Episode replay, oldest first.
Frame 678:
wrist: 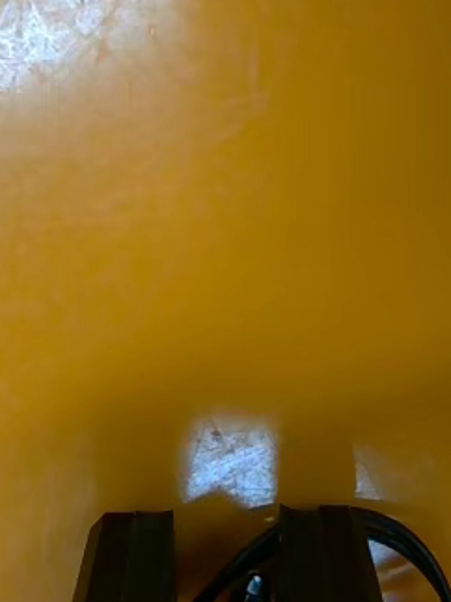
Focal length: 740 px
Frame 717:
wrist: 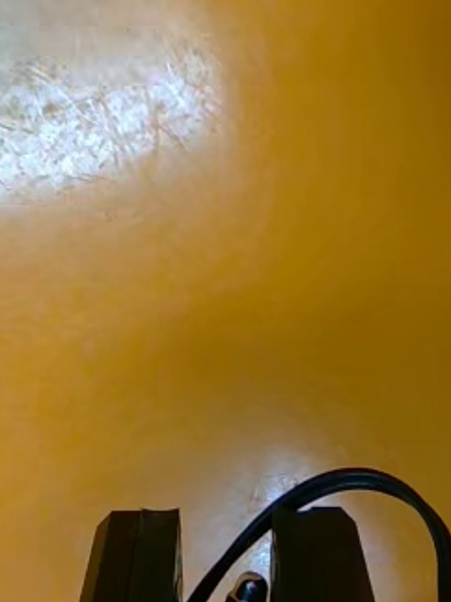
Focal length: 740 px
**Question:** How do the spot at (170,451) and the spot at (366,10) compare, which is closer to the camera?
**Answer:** The spot at (366,10)

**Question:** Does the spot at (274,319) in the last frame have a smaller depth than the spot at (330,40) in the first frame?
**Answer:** No

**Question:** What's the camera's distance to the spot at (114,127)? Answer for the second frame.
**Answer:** About 5.2 inches

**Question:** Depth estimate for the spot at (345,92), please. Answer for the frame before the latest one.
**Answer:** About 3.2 inches

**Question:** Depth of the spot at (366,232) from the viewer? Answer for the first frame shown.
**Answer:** About 3.5 inches

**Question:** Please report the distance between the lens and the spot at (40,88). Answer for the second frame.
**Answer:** About 5.1 inches

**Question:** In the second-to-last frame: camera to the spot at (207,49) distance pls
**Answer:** About 3.1 inches

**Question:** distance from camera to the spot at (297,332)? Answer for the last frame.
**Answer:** About 5.7 inches

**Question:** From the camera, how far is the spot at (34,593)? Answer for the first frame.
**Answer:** About 4.4 inches

